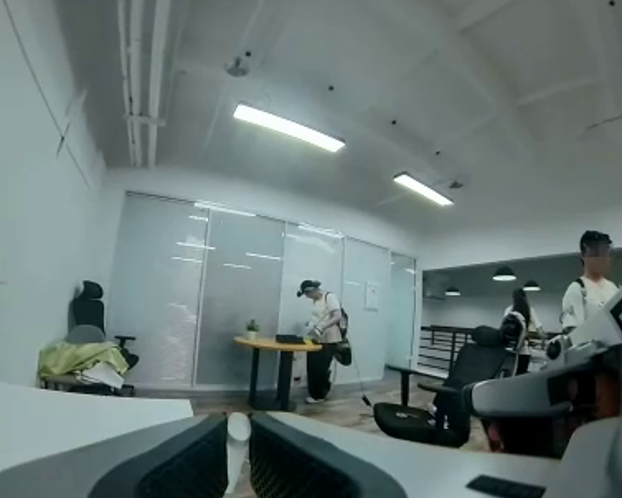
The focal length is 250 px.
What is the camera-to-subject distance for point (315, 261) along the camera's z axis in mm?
3451

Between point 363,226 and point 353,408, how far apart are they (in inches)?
104.99

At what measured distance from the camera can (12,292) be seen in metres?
0.661

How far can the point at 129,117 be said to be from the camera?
64.84 inches

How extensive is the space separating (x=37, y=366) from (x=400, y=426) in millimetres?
2286

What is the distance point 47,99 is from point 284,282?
9.352 ft

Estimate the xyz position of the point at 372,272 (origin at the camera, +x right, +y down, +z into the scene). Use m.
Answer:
(0.963, 0.360, 4.032)

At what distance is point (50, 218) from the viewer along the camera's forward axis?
41.15 inches

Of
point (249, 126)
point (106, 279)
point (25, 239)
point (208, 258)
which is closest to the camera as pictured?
point (25, 239)

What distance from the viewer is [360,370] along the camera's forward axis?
11.647 ft

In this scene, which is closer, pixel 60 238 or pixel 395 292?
pixel 60 238

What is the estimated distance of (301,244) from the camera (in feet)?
11.040

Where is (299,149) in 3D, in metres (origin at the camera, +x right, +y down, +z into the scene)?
(-0.117, -1.382, 3.472)

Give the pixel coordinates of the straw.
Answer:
(236, 446)

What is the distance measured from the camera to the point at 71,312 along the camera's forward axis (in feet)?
4.722

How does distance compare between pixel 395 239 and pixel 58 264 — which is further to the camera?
pixel 395 239

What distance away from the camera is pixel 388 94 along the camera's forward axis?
2.841 meters

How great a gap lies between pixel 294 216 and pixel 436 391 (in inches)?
104.49
